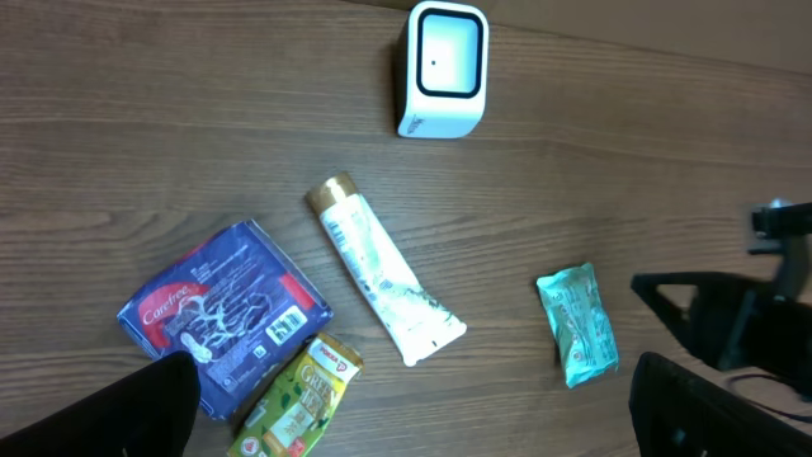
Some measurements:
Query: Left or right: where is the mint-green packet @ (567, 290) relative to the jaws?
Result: right
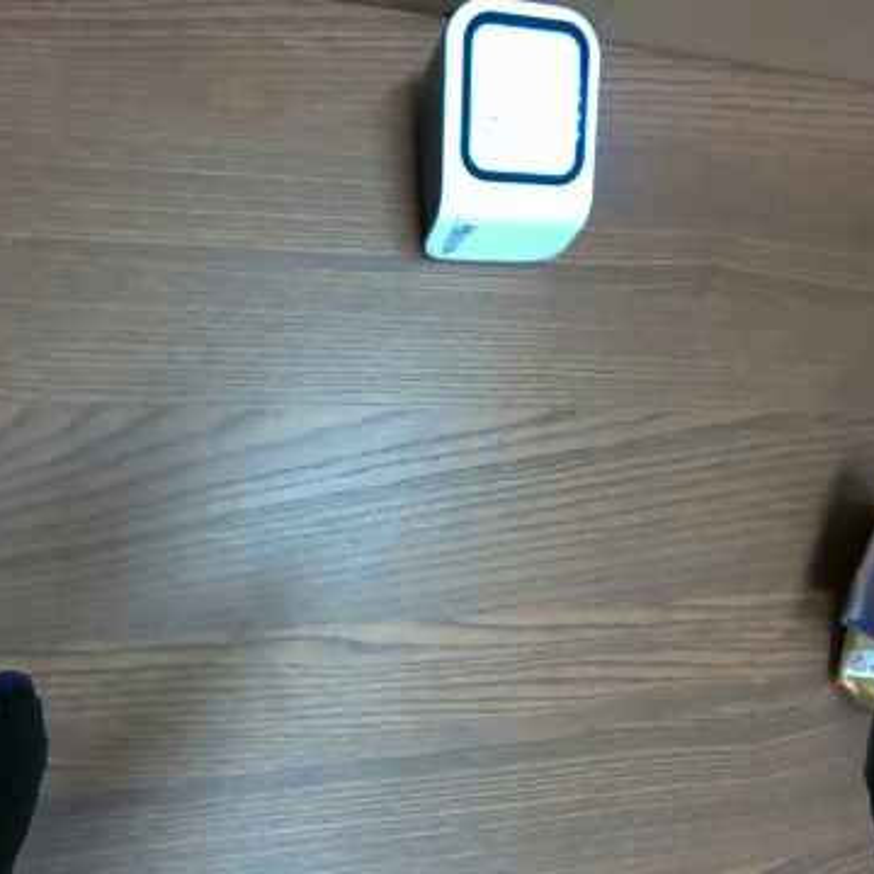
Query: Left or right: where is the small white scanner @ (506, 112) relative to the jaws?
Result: right
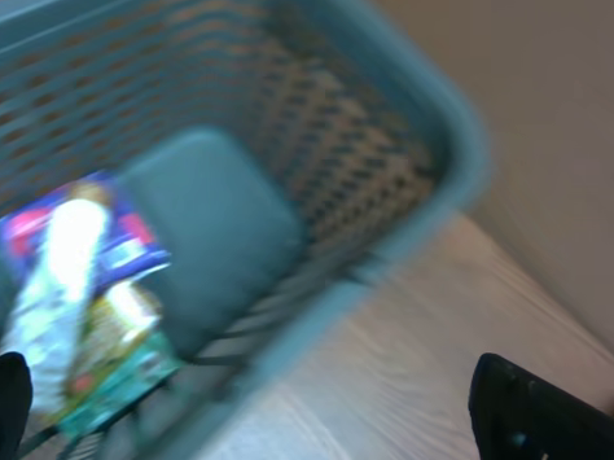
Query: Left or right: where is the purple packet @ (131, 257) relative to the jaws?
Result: left
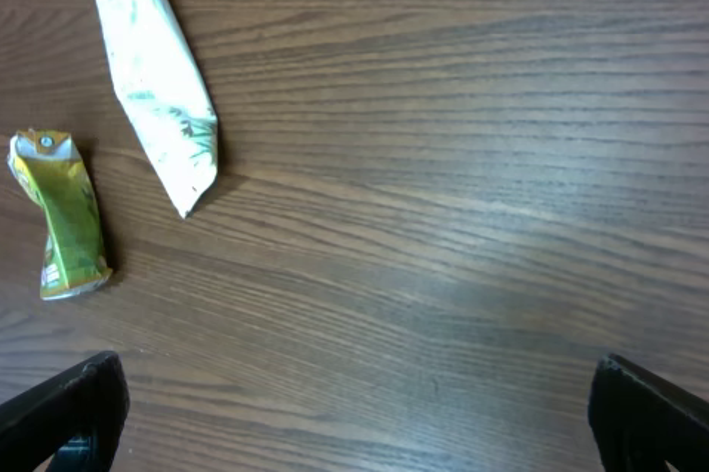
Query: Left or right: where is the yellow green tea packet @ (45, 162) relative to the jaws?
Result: left
